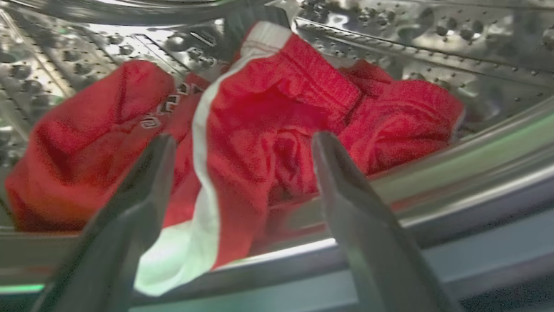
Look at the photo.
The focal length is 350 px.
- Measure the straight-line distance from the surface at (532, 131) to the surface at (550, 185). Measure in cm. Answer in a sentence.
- A straight line from the surface at (532, 131) to the surface at (550, 185) would be 2.6 cm long.
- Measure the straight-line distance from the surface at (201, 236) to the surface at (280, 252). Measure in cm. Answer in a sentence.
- A straight line from the surface at (201, 236) to the surface at (280, 252) would be 3.0 cm long.
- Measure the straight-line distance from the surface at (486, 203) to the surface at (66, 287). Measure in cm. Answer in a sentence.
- A straight line from the surface at (486, 203) to the surface at (66, 287) would be 11.9 cm long.
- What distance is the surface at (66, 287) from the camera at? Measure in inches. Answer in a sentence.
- The surface at (66, 287) appears at a camera distance of 2.4 in.
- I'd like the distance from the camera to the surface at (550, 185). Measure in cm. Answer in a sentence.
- The surface at (550, 185) lies at roughly 11.1 cm from the camera.
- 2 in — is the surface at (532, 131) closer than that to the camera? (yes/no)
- no
